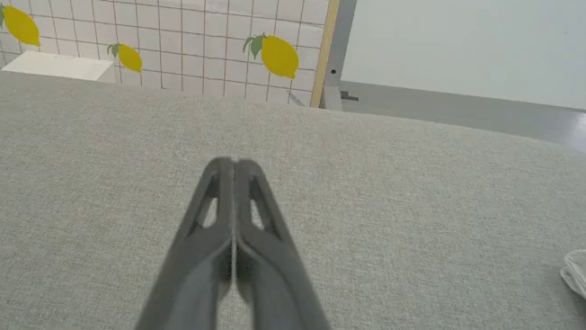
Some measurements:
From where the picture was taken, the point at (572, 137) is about 121.6 centimeters away.
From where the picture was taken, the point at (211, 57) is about 94.3 centimeters away.
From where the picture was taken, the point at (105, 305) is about 24.0 centimeters away.
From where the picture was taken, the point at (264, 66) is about 94.9 centimeters away.
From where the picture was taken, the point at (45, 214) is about 28.1 centimeters away.
